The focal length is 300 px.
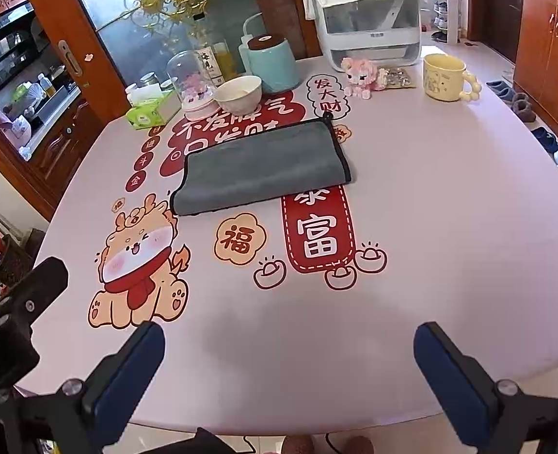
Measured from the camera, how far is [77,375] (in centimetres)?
35.7

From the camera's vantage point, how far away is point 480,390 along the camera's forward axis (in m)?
0.062

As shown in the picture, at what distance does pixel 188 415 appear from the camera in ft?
0.977

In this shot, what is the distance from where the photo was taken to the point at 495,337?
26.0 cm

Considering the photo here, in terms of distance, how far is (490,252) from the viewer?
0.321m

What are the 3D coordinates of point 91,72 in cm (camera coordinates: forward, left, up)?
(75.9, 63.9, 52.8)

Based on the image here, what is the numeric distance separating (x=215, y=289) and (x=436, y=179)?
369mm

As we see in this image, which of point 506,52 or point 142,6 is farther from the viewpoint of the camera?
point 506,52

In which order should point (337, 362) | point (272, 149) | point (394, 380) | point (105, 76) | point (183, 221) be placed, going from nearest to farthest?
1. point (394, 380)
2. point (337, 362)
3. point (183, 221)
4. point (272, 149)
5. point (105, 76)

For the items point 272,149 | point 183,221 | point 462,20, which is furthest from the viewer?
point 462,20

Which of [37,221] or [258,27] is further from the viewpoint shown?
[37,221]

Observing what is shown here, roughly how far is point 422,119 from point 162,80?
2.582ft

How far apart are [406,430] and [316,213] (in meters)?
0.867

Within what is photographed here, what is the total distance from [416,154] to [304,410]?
42.2 centimetres

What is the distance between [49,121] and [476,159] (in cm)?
199.2

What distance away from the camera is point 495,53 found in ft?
6.753

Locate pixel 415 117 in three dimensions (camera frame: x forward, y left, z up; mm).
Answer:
(509, -265, 217)

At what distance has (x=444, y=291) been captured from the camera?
0.312 m

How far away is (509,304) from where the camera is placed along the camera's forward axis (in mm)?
275

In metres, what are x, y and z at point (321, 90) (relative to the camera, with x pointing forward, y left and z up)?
(0.637, -0.096, 0.318)

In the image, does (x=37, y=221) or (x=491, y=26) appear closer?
(x=37, y=221)

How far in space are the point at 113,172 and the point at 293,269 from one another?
0.554 meters

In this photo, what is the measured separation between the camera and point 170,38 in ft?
2.425
